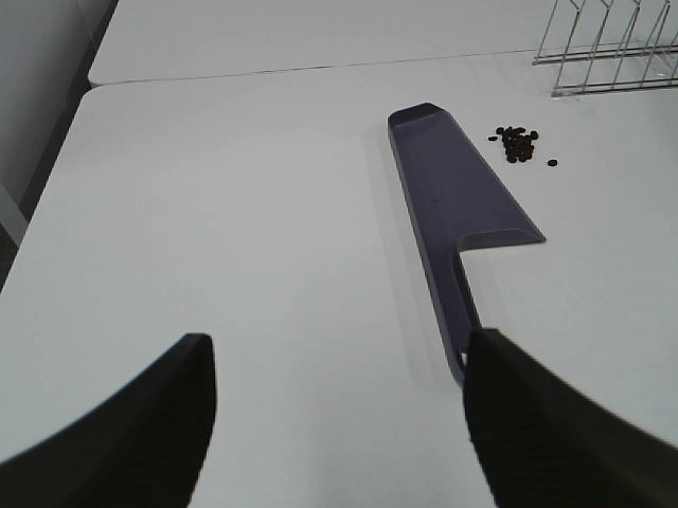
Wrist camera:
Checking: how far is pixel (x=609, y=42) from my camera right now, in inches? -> 28 in
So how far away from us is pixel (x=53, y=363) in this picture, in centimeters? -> 41 cm
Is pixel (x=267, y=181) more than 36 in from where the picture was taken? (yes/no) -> no
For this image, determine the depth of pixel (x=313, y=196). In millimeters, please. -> 531 mm
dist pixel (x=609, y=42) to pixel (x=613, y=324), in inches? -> 18 in
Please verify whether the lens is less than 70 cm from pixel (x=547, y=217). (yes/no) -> yes
